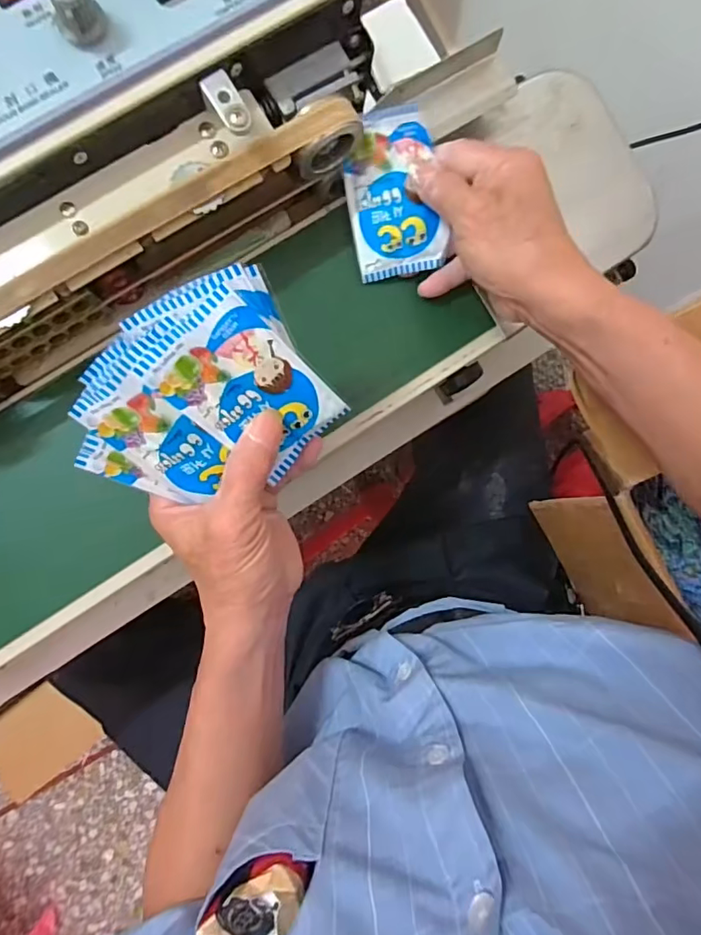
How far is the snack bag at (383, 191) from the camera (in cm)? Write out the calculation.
Opposite edges: (377, 112), (409, 277)
Real span ≈ 11.6 cm
Span in pixels = √((409 − 377)² + (277 − 112)²) = 168 px
Focal length ≈ 530 px
Depth = focal length × real span / span in pixels = 530 × 11.6 / 168 = 36.6 cm
